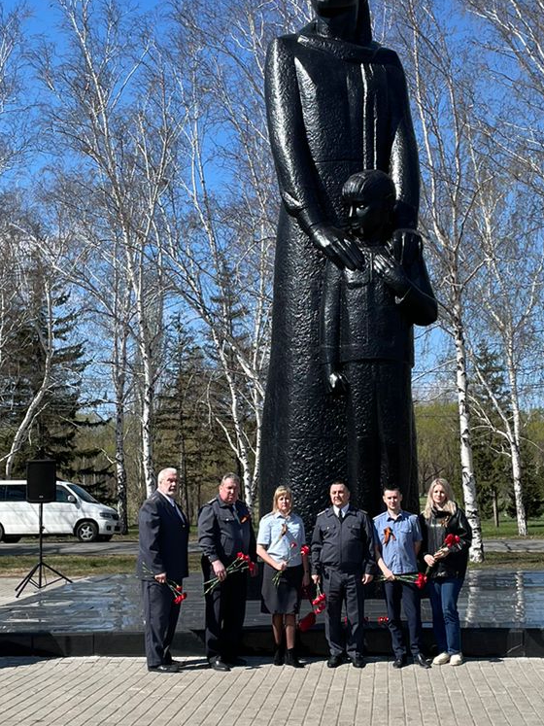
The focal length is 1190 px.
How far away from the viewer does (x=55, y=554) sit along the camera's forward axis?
84.7ft

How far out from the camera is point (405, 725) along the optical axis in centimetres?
733

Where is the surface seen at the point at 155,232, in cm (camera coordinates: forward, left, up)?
(2687, 258, 290)

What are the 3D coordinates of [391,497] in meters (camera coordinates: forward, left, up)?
(9.90, -1.00, -1.13)

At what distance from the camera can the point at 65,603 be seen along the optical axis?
13384mm

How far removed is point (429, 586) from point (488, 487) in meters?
42.2

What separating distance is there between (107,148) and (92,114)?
934 mm

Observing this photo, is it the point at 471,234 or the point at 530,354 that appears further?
the point at 530,354

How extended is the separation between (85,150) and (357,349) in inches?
687

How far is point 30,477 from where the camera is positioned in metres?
16.1

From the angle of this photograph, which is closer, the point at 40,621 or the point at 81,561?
the point at 40,621

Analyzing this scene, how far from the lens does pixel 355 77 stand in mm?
11512

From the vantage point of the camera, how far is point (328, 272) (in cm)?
1111

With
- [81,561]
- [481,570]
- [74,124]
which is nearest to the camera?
[481,570]

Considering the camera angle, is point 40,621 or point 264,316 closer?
point 40,621

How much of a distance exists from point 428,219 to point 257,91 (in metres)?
4.96

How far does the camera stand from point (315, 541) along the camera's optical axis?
32.4 ft

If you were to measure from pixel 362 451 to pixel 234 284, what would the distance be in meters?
20.2

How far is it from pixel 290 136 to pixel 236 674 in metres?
5.02

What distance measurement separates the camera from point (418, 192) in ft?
37.5

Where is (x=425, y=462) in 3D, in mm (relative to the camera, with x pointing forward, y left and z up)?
(62182, -8090, -5236)

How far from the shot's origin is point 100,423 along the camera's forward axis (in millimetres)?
45182

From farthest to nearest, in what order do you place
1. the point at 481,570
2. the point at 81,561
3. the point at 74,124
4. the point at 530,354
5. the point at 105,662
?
the point at 530,354 > the point at 74,124 > the point at 81,561 > the point at 481,570 > the point at 105,662
